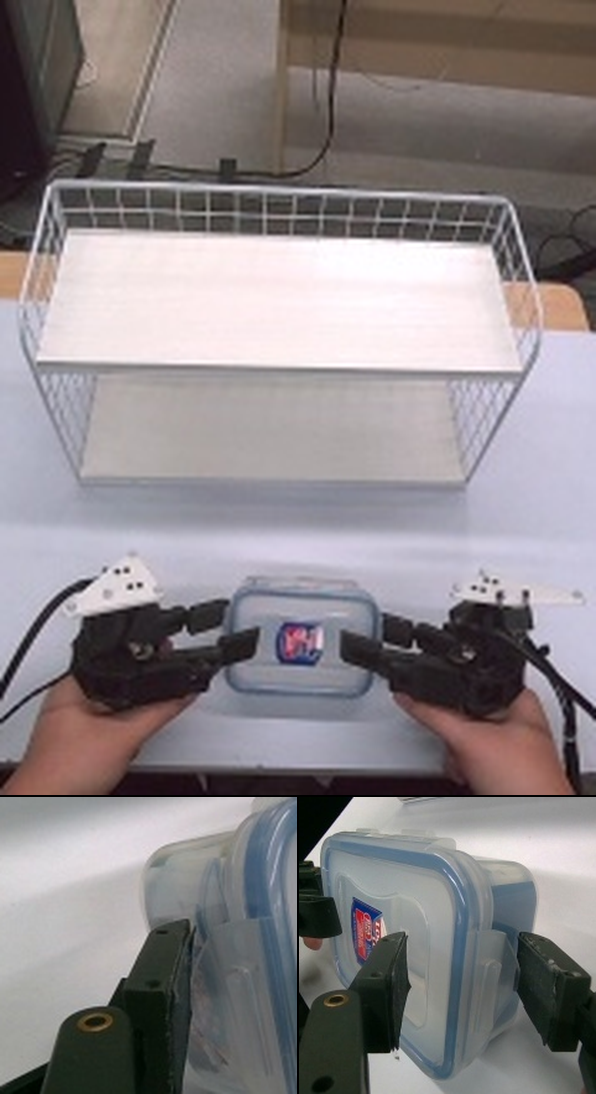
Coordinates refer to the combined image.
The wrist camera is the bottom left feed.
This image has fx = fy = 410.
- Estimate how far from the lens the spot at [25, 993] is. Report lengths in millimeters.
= 147
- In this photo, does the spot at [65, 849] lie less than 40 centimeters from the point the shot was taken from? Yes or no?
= Yes.
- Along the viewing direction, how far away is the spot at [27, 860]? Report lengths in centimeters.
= 18.1
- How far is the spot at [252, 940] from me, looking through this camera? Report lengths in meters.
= 0.094
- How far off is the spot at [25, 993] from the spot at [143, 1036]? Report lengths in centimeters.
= 7.8
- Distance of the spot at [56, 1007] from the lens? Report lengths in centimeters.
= 14.8
